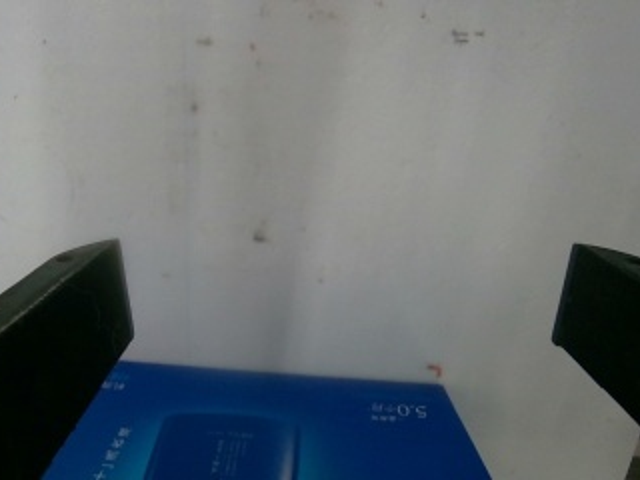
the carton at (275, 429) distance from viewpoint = 21.4 cm
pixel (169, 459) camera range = 18.7 cm
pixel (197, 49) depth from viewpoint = 21.1 cm
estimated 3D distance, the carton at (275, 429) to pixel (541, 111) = 21.2 cm
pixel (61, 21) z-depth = 20.3 cm
